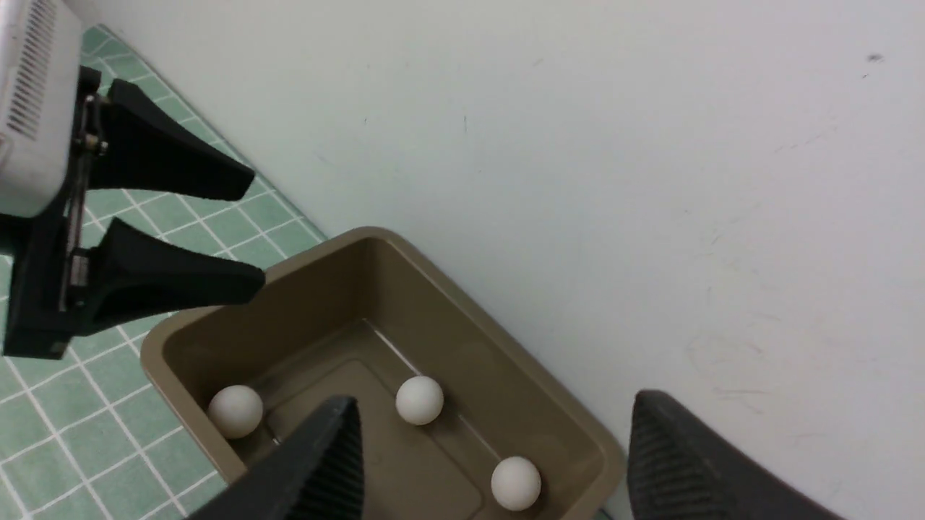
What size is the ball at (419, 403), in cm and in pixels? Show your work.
Actual span: about 4.3 cm
Opposite edges: (419, 375), (419, 425)
Span in pixels = 425 - 375 = 50 px
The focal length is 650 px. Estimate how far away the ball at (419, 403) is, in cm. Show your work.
Depth = focal length * actual span / span in pixels = 650 * 4.3 / 50 = 55.9 cm
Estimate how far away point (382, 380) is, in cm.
65.6
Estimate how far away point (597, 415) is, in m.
0.576
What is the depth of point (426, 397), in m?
0.583
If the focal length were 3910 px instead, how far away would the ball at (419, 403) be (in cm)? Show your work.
Depth = focal length * actual span / span in pixels = 3910 * 4.3 / 50 = 336.3 cm
